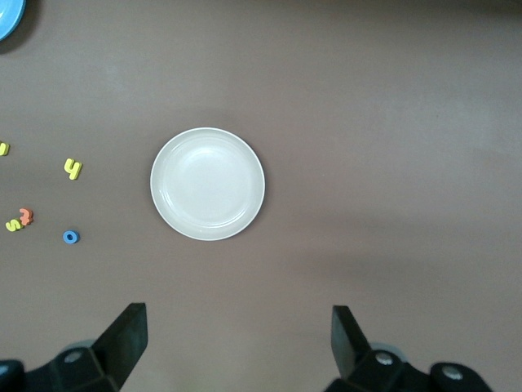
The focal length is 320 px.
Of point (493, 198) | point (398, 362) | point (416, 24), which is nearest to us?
point (398, 362)

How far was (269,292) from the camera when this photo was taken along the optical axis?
613 mm

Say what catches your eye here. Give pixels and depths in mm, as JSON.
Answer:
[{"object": "beige plate", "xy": [207, 184], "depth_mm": 569}]

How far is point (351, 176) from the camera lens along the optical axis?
57.7 cm

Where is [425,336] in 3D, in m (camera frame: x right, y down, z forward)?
(0.331, 0.281, 0.634)

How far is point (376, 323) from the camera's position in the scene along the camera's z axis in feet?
2.06

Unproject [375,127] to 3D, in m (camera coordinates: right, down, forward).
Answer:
(0.201, -0.124, 0.562)

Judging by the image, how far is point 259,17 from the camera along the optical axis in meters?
0.53

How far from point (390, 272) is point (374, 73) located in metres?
0.37

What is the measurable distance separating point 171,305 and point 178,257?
9.9 centimetres

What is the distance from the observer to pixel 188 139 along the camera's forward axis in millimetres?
545

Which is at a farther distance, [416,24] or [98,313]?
[98,313]

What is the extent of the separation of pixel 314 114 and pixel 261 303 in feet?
1.21

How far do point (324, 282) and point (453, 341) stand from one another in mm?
299

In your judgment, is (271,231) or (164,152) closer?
(164,152)

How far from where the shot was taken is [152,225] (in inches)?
23.13

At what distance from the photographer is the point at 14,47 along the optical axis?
528 mm

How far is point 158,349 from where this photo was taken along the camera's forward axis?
0.63 m
